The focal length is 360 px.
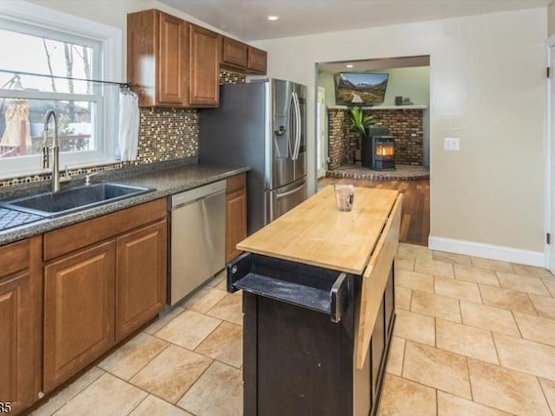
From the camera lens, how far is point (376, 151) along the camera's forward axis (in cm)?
939

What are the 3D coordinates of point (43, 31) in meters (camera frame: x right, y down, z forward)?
(-1.52, -1.14, 2.33)

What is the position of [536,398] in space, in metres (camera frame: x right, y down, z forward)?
(1.29, 0.95, 1.84)

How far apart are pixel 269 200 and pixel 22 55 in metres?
2.18

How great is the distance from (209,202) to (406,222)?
3.34 m

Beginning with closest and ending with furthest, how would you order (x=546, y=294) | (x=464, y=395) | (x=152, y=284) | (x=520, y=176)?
1. (x=464, y=395)
2. (x=152, y=284)
3. (x=546, y=294)
4. (x=520, y=176)

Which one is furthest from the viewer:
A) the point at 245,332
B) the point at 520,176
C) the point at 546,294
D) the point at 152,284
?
the point at 520,176

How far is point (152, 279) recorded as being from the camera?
2.37m

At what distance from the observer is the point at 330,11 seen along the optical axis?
339cm

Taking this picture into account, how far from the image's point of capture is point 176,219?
8.34 ft

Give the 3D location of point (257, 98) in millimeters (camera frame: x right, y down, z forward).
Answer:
(-187, -1021, 3386)

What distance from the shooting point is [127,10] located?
2.80 m

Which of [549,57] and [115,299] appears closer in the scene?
[115,299]

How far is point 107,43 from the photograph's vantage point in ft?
8.88

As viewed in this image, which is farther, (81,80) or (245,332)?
(81,80)

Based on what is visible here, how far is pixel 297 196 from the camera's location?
409cm

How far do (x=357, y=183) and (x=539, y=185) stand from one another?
15.6 feet

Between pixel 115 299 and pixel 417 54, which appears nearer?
pixel 115 299

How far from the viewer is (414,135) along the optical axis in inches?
392

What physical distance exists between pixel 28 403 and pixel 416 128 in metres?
10.1

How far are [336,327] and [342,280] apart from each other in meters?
0.21

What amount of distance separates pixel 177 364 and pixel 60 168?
5.00ft

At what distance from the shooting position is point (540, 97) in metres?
3.44
